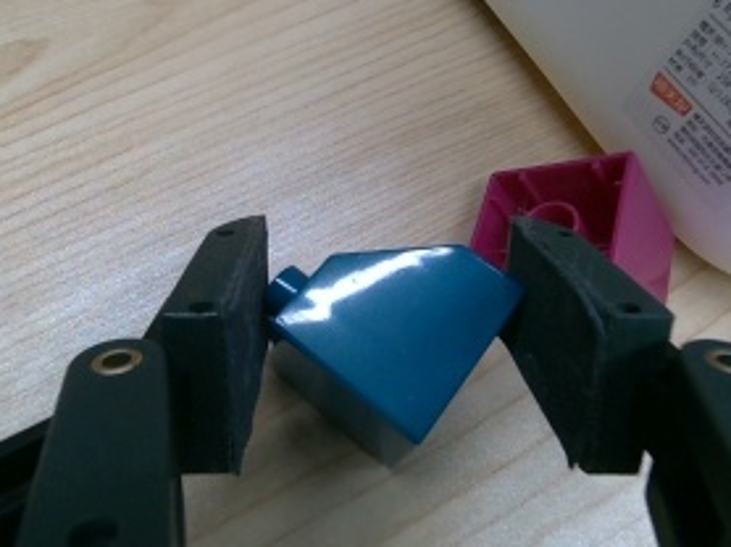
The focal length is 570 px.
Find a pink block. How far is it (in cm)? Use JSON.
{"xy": [587, 195], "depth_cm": 11.7}
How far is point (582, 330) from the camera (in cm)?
7.4
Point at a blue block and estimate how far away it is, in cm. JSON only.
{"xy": [387, 324], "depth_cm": 8.4}
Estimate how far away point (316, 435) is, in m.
0.112
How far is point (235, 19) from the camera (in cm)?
15.5
